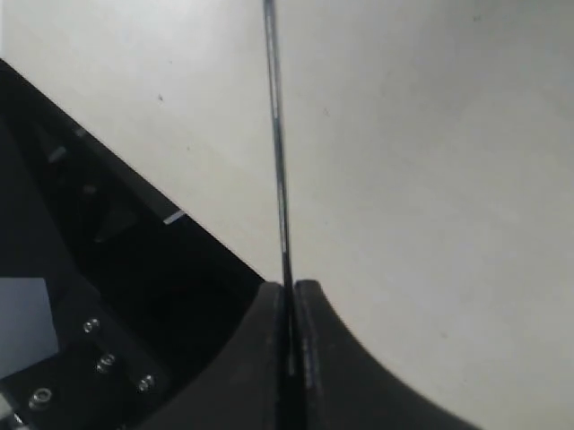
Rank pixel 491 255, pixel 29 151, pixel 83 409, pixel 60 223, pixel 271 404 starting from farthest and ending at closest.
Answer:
pixel 60 223
pixel 29 151
pixel 83 409
pixel 491 255
pixel 271 404

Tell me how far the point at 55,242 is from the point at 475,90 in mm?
373

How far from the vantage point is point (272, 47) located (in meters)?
0.245

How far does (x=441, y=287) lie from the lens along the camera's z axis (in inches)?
8.42

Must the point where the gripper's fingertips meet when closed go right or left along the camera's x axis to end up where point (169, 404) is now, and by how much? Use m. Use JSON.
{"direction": "left", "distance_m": 0.019}

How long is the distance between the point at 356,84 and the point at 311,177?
0.053 m

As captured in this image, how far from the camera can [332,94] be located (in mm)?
232

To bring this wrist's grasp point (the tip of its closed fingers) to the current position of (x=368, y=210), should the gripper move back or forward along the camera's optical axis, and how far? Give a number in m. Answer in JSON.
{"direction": "forward", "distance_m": 0.107}

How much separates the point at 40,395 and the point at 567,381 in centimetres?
25.2

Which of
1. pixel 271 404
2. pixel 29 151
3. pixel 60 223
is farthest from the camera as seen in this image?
pixel 60 223

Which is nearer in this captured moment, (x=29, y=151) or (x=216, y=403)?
(x=216, y=403)

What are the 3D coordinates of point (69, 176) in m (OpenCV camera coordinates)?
(-0.202, -0.020, 0.416)

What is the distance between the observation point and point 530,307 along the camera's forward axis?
0.652 ft

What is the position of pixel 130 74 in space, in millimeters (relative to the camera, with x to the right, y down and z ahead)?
(-100, -79, 286)

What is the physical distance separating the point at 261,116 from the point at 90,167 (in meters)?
0.249

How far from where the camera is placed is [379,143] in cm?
22.3

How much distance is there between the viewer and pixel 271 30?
0.245 m

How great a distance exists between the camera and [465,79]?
20.6 cm

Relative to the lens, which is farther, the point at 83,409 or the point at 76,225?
the point at 76,225

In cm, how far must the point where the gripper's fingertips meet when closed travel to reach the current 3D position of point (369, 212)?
11.7

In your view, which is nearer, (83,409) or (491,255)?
(491,255)

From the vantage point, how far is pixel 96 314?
0.279 metres

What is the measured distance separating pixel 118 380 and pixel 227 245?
0.330ft

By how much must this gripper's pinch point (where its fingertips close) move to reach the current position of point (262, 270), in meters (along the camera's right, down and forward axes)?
(-0.015, 0.008, 0.134)

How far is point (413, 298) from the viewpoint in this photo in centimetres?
21.9

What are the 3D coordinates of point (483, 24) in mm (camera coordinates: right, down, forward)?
(90, -78, 202)

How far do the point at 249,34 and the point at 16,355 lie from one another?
243 mm
